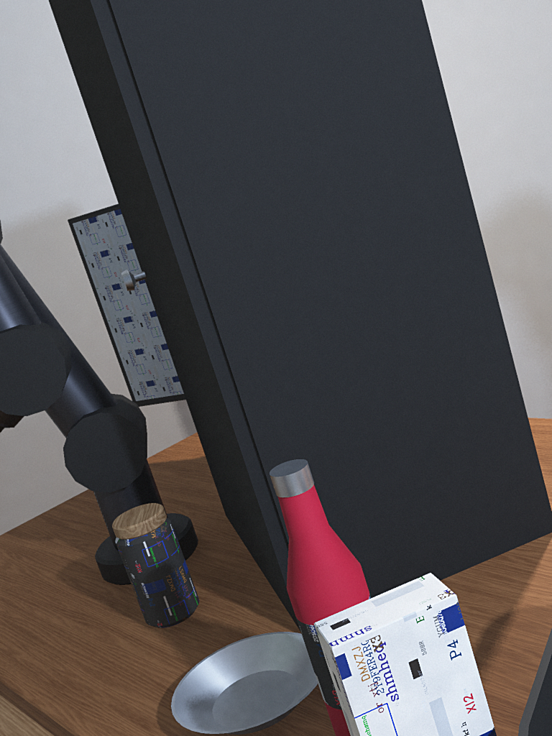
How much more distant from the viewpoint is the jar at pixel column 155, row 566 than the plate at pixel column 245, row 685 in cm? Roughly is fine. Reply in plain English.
It's 14 cm farther away.
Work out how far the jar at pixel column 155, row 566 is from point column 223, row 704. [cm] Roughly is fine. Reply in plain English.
About 20 cm, straight-line.
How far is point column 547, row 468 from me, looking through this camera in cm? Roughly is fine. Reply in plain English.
110 cm, roughly.
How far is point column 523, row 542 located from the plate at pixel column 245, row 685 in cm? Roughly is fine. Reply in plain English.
Best guess: 32 cm.
